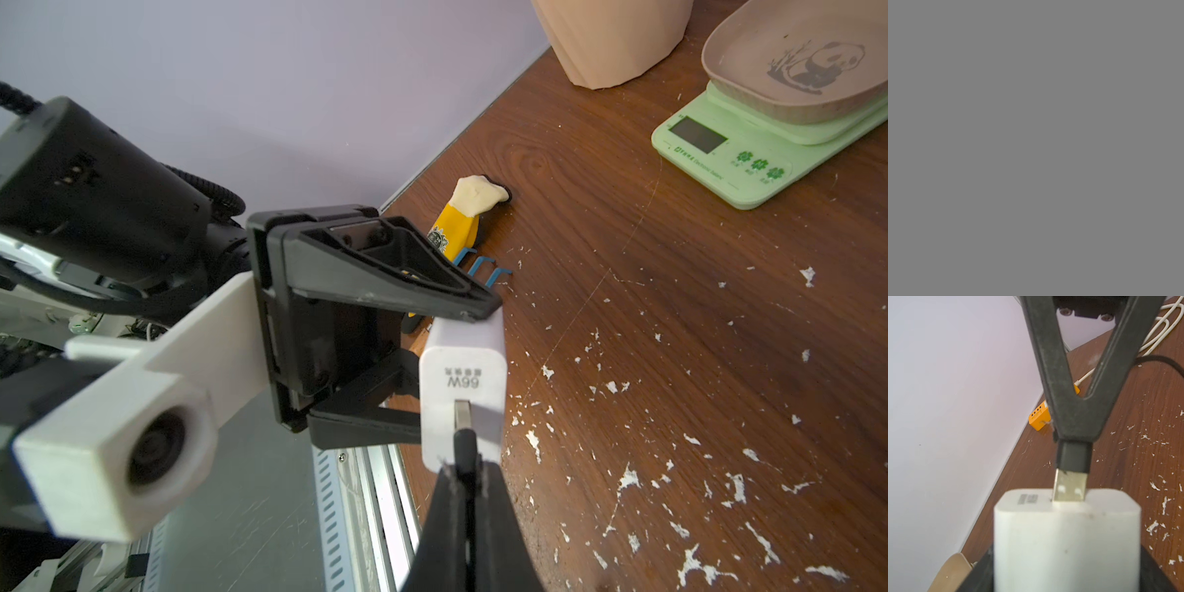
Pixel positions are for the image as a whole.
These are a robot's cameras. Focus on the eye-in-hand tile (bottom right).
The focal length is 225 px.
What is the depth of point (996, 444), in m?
0.65
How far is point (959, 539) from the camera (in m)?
0.56
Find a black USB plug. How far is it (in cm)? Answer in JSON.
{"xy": [1073, 459], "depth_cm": 8.2}
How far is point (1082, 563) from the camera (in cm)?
6.6
